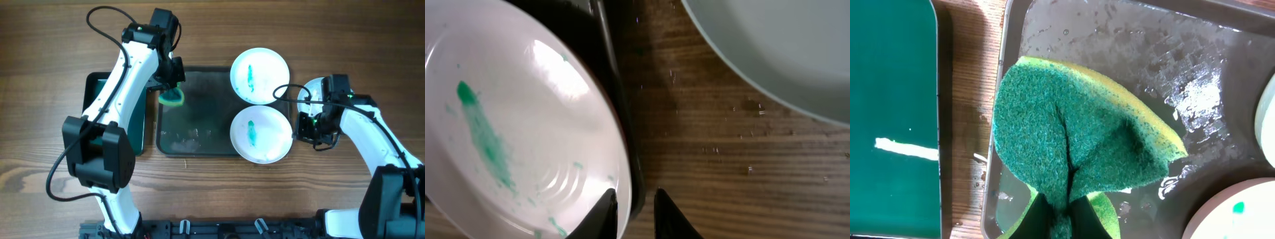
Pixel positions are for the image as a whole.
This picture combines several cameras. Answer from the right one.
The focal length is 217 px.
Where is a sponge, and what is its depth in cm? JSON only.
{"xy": [1076, 133], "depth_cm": 8.1}
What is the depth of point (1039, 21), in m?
0.174
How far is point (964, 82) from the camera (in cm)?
19.1
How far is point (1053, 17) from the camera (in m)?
0.174
